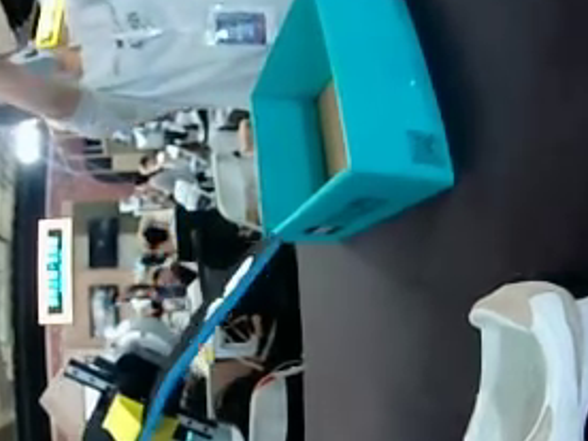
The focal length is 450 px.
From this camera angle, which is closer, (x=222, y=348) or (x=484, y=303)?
(x=484, y=303)

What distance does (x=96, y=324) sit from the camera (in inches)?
264.19

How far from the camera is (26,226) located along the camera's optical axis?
6613 mm

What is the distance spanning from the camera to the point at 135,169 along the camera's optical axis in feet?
22.666

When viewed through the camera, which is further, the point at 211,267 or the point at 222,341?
the point at 222,341

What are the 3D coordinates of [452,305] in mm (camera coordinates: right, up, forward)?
(193, -92, 510)

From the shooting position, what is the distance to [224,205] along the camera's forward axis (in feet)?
6.797

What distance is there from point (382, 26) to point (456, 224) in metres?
0.263

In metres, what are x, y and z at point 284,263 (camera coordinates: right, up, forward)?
(-0.043, -0.189, 2.000)

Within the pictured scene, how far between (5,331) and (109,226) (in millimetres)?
2581

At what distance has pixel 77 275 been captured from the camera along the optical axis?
672.2 centimetres

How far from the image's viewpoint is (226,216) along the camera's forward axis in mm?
2047

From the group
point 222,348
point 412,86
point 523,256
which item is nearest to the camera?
point 523,256

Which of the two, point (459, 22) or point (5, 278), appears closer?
point (459, 22)

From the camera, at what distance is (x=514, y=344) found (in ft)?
1.001

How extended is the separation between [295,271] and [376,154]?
153.1 cm

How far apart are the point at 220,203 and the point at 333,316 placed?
51.64 inches

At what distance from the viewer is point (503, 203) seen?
1.422 feet

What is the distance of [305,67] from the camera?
2.512 ft

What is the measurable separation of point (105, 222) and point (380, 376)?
710.0cm

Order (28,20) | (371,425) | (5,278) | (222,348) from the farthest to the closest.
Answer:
(5,278) → (28,20) → (222,348) → (371,425)

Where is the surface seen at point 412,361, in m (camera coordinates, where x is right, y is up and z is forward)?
(0.168, -0.183, 0.584)

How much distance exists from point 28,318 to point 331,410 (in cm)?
726.2
